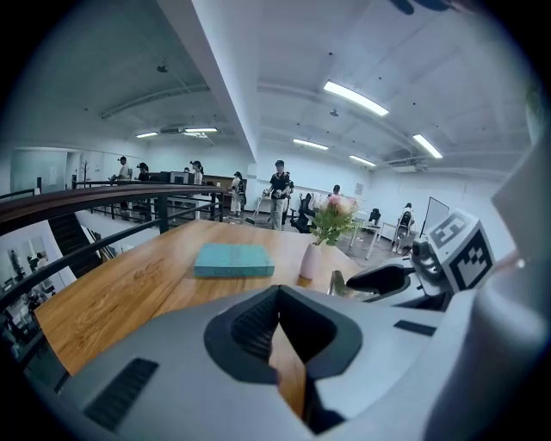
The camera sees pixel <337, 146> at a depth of 424.8 cm.
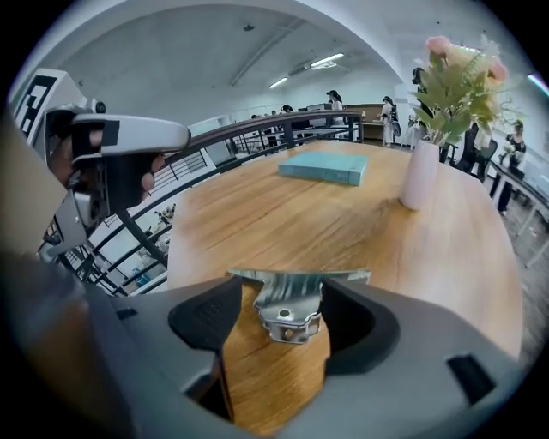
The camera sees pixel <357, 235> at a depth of 17.5 cm.
